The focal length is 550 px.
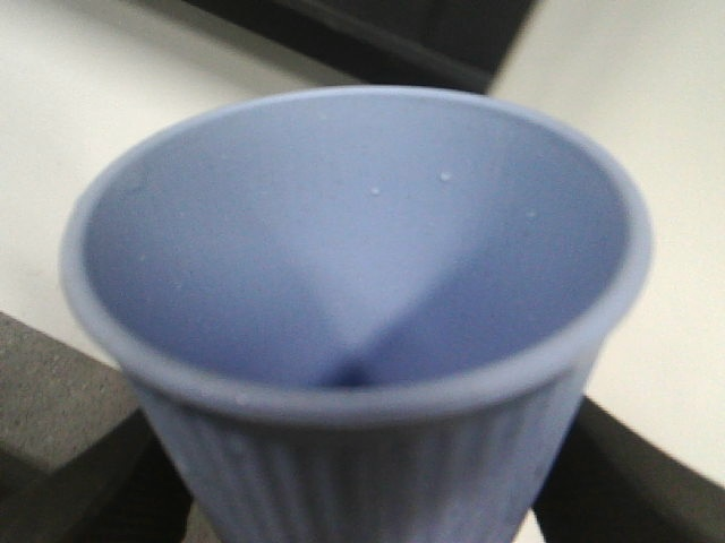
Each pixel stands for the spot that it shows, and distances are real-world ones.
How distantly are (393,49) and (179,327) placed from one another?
0.212 metres

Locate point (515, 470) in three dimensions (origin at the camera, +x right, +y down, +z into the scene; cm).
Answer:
(1.9, 2.6, 7.0)

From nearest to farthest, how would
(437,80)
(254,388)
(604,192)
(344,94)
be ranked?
(254,388) < (604,192) < (344,94) < (437,80)

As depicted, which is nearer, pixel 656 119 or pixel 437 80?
pixel 437 80

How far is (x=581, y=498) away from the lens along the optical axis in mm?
88

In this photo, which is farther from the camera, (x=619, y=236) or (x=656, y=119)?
(x=656, y=119)

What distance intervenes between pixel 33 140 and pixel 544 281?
42.2 cm

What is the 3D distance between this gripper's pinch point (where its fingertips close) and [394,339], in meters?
0.024

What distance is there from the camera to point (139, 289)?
0.092 meters

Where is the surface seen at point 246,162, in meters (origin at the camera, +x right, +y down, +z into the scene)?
(-0.023, -0.019, 0.108)

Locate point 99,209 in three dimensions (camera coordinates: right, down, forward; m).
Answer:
(-0.041, -0.008, 0.085)

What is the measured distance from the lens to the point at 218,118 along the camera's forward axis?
103mm

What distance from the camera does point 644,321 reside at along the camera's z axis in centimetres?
33.0

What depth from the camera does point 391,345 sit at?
138mm

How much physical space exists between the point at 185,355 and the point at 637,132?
27.4 centimetres

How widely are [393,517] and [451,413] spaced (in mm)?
20

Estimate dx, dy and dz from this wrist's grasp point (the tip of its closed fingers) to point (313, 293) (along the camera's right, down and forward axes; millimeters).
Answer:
(-13, -24, 11)

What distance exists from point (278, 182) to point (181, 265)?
0.084 ft

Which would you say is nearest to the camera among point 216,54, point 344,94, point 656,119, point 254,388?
point 254,388

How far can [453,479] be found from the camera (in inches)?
2.43

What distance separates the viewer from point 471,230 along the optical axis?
0.114m

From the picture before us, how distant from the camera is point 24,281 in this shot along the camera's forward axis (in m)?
0.457

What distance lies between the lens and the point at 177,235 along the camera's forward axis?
3.97 inches

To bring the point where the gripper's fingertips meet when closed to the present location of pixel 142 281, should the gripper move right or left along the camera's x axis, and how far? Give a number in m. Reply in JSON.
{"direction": "left", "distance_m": 0.038}

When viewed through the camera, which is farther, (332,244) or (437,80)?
(437,80)

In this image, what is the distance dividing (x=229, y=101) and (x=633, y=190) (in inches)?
12.79

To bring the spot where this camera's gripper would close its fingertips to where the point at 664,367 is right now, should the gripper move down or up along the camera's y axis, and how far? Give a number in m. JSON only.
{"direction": "down", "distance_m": 0.033}
